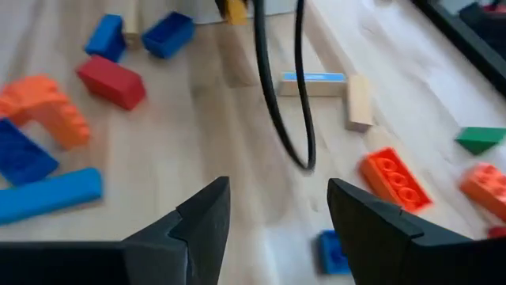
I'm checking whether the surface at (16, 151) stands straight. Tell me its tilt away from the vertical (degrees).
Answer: 88
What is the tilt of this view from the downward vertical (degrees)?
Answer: 32
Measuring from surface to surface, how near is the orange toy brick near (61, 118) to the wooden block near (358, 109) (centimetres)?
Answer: 26.1
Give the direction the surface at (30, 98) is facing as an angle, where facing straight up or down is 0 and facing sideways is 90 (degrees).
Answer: 3
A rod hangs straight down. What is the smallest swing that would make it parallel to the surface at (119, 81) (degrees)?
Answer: 88
